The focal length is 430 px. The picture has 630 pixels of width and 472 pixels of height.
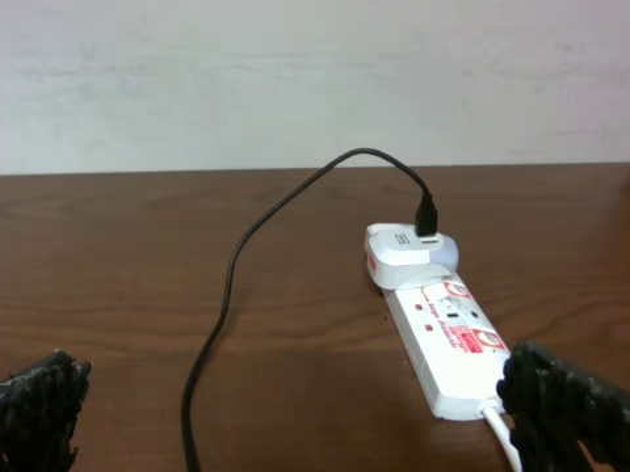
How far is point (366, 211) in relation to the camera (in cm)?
52.2

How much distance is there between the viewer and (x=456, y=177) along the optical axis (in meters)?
0.618

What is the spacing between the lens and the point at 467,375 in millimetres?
282

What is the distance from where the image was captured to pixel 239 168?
615 millimetres

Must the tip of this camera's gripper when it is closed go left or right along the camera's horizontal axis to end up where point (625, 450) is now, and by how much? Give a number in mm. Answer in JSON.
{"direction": "right", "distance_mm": 53}

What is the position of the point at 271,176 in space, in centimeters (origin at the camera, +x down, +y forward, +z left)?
(-8.4, 59.9, 6.3)

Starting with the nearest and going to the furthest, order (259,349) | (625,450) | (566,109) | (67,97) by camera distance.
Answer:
1. (625,450)
2. (259,349)
3. (67,97)
4. (566,109)

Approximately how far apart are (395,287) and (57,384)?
296mm

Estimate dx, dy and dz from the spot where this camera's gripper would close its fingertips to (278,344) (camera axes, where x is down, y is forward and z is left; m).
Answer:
(0.050, 0.237, 0.021)

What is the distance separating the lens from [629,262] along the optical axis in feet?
1.469

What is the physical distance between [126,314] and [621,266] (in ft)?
1.549

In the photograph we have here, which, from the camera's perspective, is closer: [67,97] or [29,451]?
[29,451]

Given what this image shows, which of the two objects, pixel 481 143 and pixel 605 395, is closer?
pixel 605 395

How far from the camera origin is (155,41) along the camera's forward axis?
512 millimetres

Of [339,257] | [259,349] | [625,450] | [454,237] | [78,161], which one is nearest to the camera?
[625,450]

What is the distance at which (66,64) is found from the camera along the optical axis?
1.674 ft

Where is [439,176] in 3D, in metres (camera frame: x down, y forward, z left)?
(-0.085, 0.620, -0.174)

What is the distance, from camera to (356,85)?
57.3 cm

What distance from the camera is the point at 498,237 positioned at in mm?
481

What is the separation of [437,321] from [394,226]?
89 mm

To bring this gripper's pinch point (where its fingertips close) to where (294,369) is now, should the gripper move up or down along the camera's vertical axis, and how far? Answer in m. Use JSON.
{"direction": "down", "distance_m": 0.063}

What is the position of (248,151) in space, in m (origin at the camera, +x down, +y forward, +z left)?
(-0.121, 0.603, 0.096)

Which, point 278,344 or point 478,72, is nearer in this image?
point 278,344

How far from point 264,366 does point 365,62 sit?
41.8 cm

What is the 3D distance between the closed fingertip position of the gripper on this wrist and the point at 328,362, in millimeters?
232

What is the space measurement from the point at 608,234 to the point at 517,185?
0.437ft

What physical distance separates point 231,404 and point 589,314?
12.09 inches
